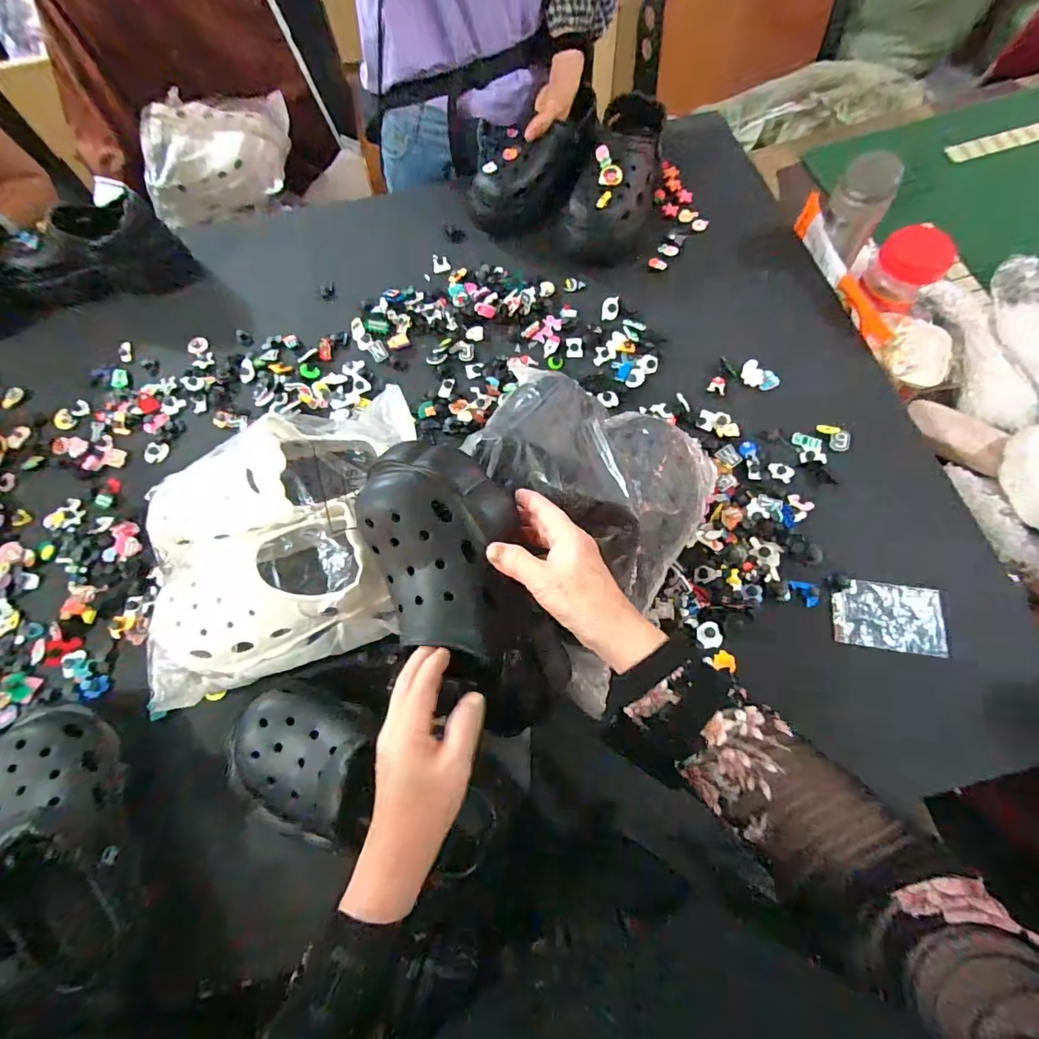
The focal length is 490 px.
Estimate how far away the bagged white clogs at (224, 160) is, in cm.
101.0
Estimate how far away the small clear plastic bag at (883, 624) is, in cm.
52.5
